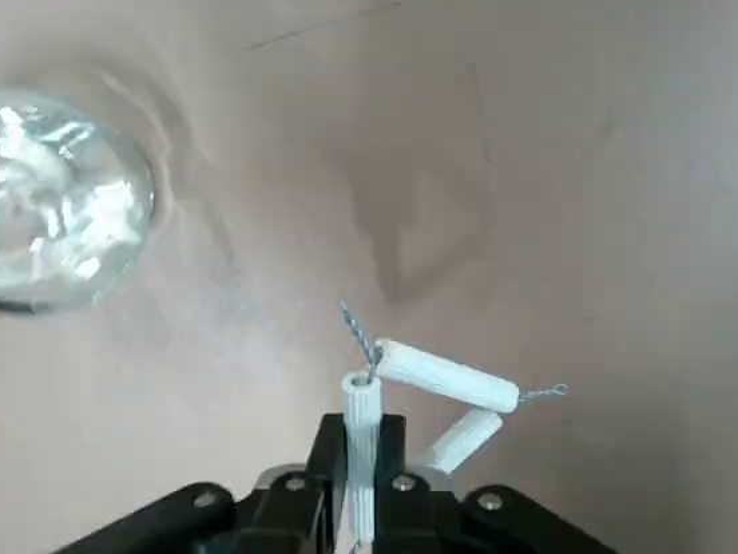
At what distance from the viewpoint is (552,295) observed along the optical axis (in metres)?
0.254

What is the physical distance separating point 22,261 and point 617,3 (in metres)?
0.265

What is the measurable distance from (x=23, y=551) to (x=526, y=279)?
30.1cm

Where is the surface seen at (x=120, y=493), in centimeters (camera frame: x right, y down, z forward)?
(-13.0, 11.3, 27.6)

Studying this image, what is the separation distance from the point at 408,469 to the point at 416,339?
0.469 ft

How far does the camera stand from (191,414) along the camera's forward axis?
263 millimetres

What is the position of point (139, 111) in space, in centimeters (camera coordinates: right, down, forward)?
(-9.3, -6.7, 21.4)

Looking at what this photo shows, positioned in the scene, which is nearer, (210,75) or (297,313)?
(210,75)

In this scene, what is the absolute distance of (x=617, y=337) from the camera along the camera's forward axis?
0.870 ft

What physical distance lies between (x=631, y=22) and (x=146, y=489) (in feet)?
1.061

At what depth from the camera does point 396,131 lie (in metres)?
0.223

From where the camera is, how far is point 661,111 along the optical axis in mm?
227

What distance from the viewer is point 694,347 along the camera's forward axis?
0.270 m

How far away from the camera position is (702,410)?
0.935ft

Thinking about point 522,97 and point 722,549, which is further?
point 722,549

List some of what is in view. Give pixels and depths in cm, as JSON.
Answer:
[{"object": "white clay triangle", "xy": [432, 382], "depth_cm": 14.8}]

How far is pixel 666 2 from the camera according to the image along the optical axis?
212mm

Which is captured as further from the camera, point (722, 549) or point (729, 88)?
point (722, 549)
